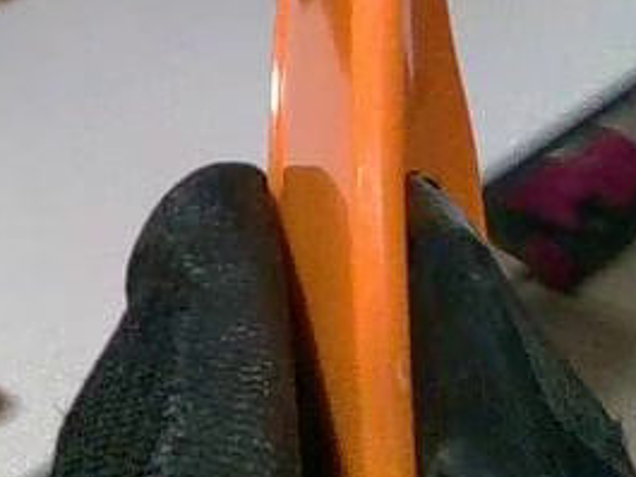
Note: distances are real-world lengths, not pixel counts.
Straight-line distance, the point at column 164, row 248 to the point at column 226, row 396: 2 centimeters.
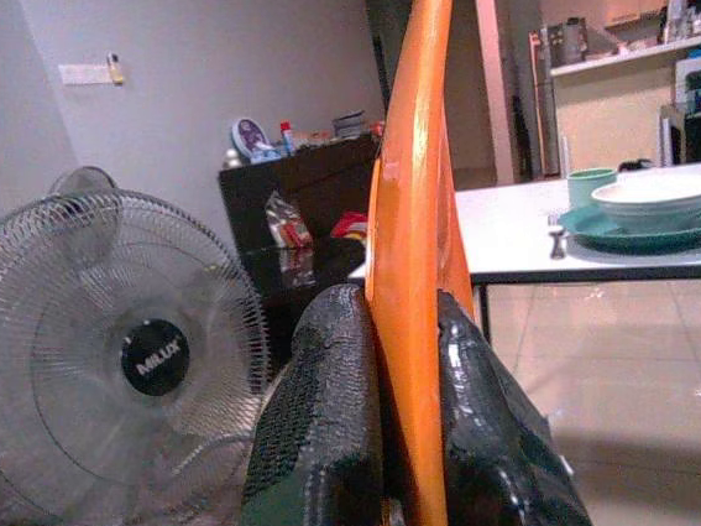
Straight-line distance, the point at column 446, row 319 to the point at column 449, row 388: 1 centimeter.
